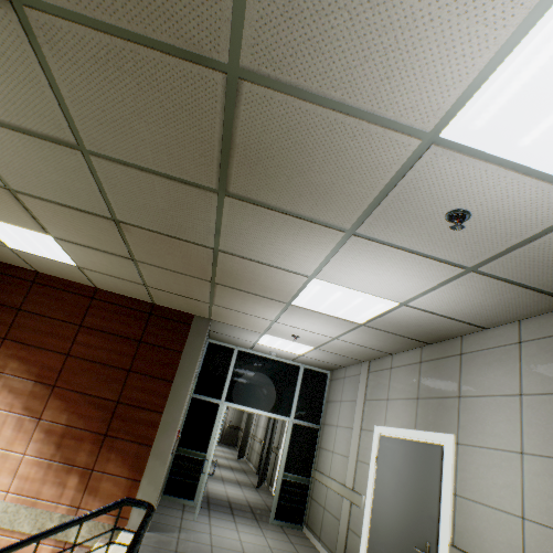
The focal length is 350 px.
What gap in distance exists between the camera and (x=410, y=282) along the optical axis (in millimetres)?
3210

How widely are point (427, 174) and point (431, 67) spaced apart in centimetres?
63

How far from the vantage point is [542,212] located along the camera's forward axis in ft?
6.76

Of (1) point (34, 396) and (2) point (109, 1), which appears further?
(1) point (34, 396)

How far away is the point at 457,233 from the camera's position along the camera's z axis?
241cm

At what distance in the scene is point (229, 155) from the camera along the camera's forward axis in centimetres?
221

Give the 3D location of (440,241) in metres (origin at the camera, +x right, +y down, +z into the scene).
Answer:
(1.16, -0.25, 2.53)

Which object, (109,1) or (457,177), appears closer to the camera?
(109,1)

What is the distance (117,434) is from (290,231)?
4562mm

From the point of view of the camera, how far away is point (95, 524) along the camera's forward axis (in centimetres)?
489

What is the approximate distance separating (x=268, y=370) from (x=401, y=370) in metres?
3.56

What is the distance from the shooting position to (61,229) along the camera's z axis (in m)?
3.92

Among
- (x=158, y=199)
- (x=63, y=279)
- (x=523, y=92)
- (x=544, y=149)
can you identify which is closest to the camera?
(x=523, y=92)

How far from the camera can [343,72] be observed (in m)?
1.55

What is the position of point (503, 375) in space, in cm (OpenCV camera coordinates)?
(220, 96, 344)

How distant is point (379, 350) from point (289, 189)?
13.2 ft

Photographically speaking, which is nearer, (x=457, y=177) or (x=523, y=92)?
(x=523, y=92)

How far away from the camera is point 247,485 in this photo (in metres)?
10.5

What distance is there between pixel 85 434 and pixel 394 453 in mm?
4562

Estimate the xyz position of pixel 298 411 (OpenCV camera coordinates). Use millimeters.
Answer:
(492, 3056, 7925)

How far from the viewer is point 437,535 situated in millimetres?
3606

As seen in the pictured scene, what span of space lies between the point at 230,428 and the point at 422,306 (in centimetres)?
2121

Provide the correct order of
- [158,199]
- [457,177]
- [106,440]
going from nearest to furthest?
[457,177]
[158,199]
[106,440]
